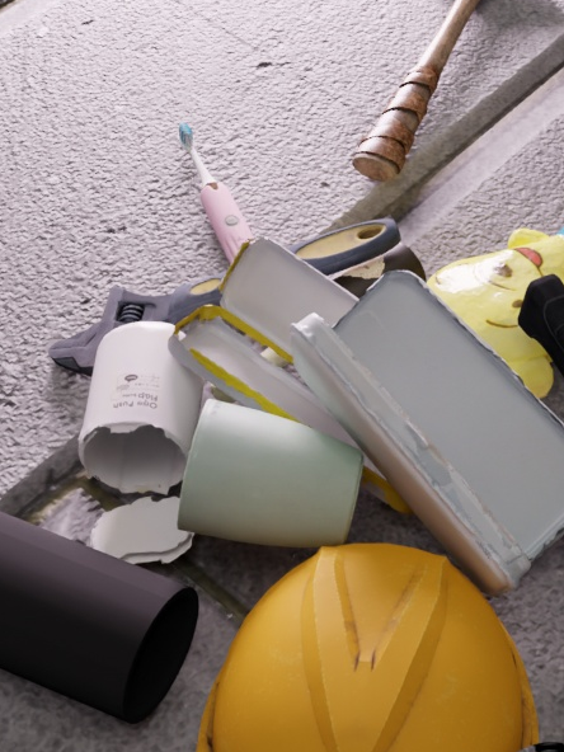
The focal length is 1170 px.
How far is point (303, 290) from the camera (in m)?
0.839
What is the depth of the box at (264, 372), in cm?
80.4
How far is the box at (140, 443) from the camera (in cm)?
78.2
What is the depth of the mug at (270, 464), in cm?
74.6
